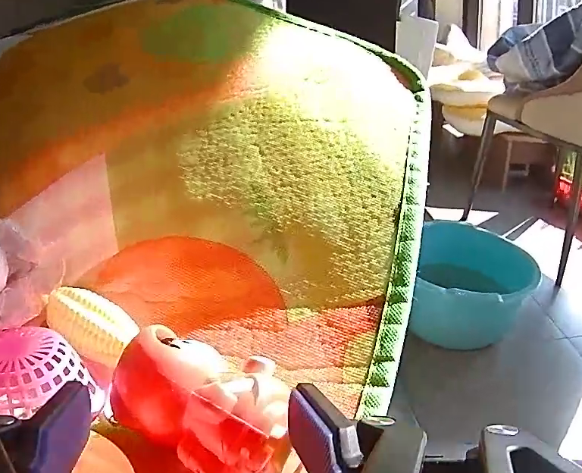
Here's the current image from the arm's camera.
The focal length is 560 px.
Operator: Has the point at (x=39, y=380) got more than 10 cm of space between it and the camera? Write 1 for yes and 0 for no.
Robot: 1
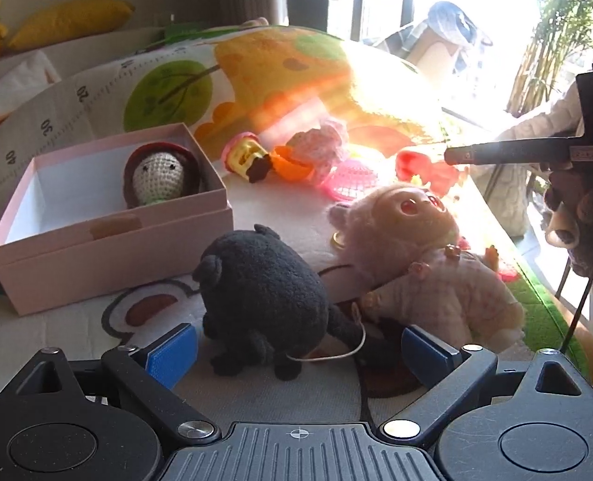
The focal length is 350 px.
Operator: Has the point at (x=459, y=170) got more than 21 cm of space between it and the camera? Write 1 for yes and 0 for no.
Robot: 1
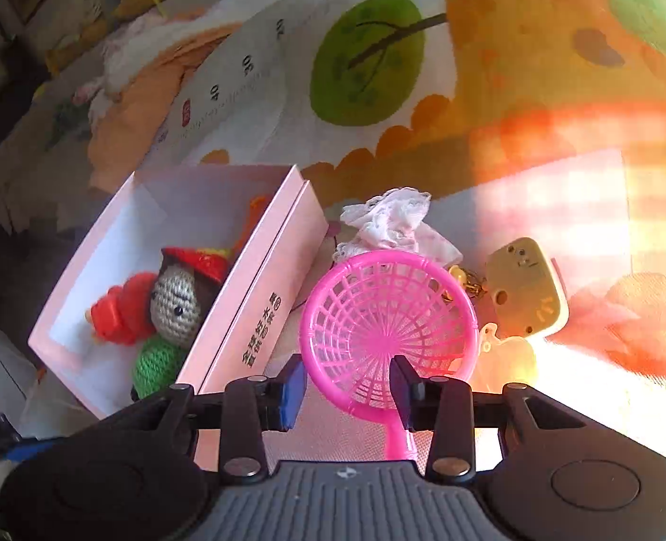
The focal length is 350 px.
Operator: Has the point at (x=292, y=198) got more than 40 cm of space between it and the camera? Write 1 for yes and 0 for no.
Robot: 0
